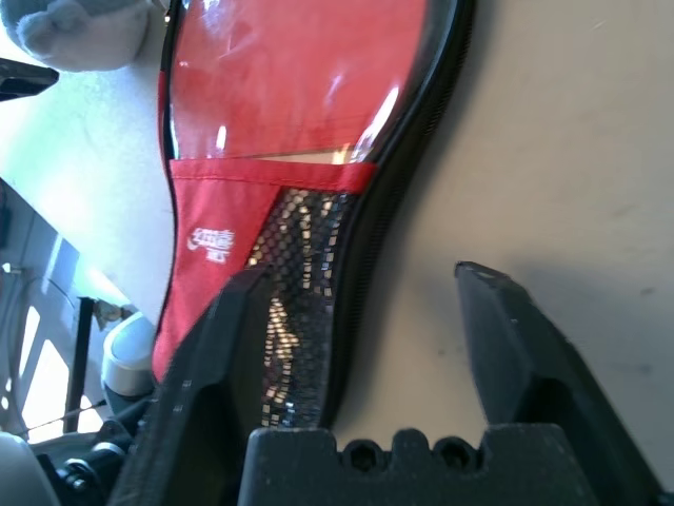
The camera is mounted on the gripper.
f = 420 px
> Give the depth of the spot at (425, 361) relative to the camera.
6.3 inches
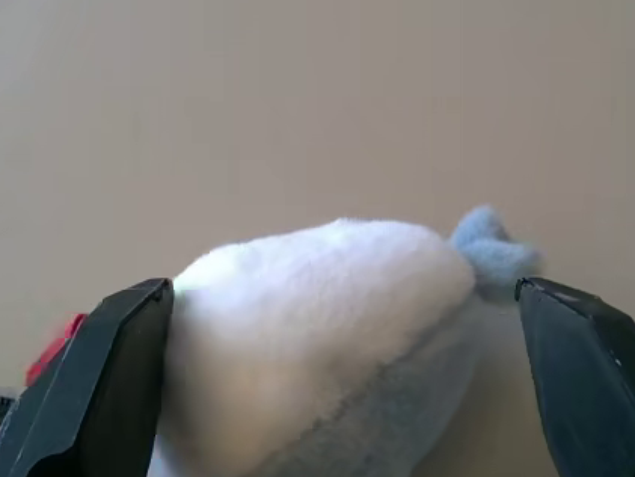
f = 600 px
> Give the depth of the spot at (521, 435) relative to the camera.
6.5 inches
